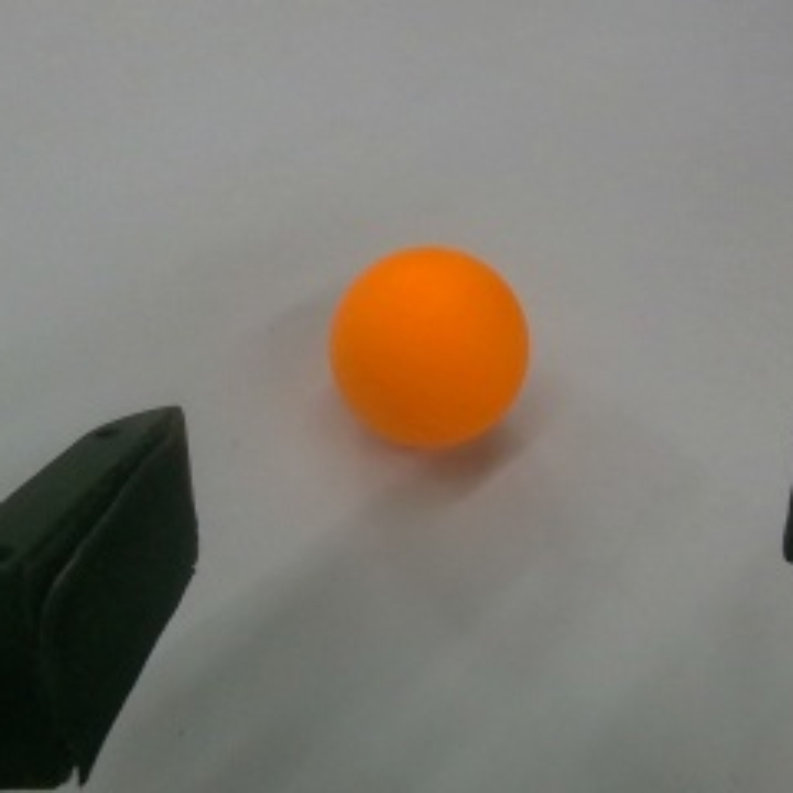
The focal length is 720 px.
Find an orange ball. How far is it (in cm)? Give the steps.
Position in the image: (427, 322)
Endpoints: (429, 249), (429, 447)
Size in pixels = 447 - 249 = 198 px
Actual size ≈ 3.8 cm
Distance from the camera = focal length × actual size / size in pixels = 720 × 3.8 / 198 = 13.8 cm
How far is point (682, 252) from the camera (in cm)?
20.7
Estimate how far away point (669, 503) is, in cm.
15.8
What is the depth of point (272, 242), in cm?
18.3
